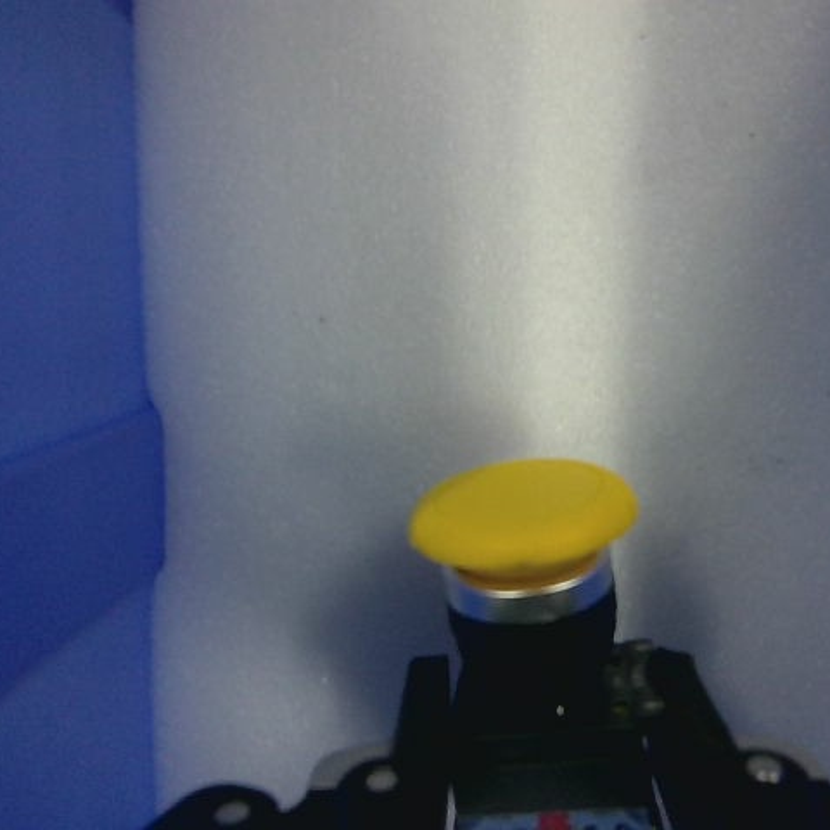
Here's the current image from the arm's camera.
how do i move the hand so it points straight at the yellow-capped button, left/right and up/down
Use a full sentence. The sideways and vertical offset from the gripper's axis to the yellow-capped button is 0.007 meters left and 0.041 meters up.
